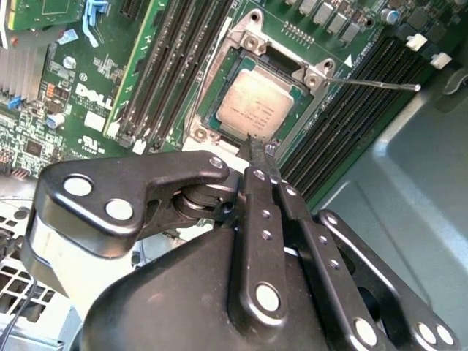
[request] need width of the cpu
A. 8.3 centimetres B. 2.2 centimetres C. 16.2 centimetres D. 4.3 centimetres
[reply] D. 4.3 centimetres
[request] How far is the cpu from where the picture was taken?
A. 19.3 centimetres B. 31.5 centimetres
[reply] A. 19.3 centimetres
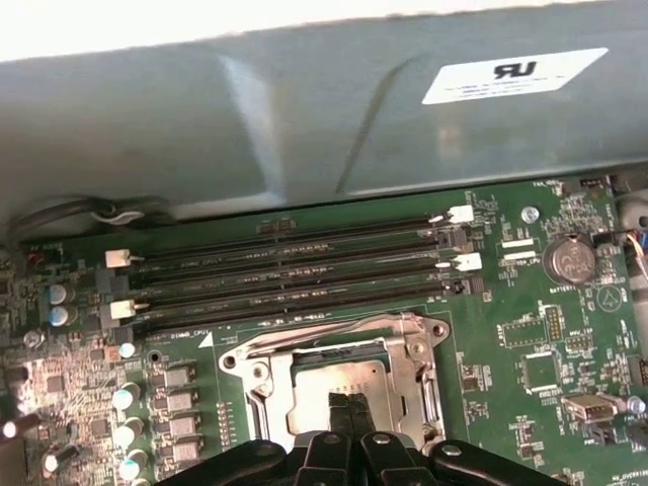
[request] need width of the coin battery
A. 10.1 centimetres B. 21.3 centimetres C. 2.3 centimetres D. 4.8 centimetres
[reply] C. 2.3 centimetres
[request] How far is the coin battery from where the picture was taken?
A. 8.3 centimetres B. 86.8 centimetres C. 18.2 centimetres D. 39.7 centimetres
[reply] C. 18.2 centimetres
